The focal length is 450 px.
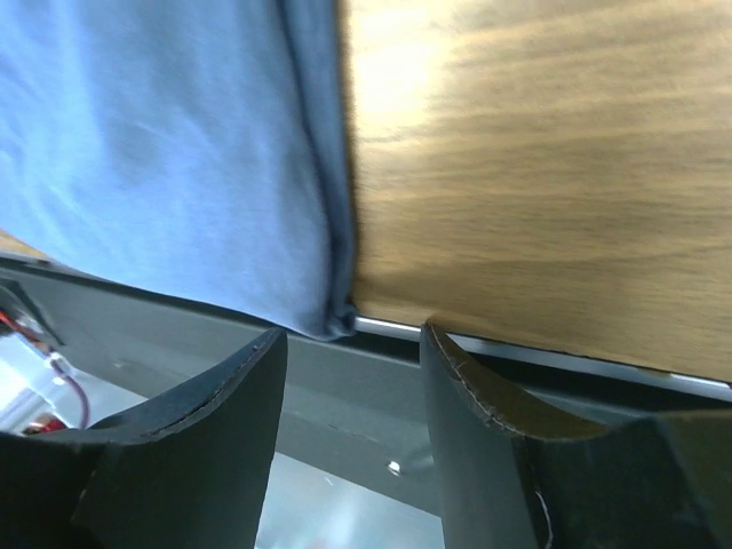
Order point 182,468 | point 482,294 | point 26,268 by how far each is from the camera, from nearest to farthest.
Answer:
point 182,468 → point 482,294 → point 26,268

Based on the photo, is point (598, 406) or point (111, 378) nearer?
point (598, 406)

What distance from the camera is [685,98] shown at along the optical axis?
77mm

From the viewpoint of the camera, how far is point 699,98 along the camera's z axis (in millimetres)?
76

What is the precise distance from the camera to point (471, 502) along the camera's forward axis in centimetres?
7.5

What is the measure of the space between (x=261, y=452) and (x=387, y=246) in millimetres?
66

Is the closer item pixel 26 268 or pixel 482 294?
pixel 482 294

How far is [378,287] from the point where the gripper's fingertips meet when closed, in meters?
0.018

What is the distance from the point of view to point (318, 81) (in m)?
0.105

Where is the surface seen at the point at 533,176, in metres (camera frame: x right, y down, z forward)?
(0.037, -0.022, 0.100)

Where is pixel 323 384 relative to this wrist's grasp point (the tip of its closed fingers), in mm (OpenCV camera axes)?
(-15, 30, 57)

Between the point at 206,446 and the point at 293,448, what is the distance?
0.231m

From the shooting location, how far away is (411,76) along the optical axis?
98 mm

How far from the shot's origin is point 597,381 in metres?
0.131

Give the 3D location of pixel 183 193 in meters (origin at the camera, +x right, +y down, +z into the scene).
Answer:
(-0.058, -0.026, 0.141)

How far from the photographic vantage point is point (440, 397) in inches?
4.18

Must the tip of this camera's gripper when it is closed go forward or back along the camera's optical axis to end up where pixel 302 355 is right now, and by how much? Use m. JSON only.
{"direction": "forward", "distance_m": 0.048}

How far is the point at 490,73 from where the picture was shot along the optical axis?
3.54 inches

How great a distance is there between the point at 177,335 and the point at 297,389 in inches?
3.14

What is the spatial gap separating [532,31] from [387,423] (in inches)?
6.43

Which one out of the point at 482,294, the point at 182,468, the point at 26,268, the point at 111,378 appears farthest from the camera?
the point at 111,378

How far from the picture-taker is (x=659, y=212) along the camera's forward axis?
0.092 m

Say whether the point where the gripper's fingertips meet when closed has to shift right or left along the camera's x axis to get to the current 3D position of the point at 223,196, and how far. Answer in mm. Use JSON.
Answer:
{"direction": "left", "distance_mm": 38}

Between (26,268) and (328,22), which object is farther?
(26,268)

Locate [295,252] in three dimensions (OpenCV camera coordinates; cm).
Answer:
(-2.2, -0.8, 13.6)

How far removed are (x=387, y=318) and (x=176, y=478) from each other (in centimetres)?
10.1
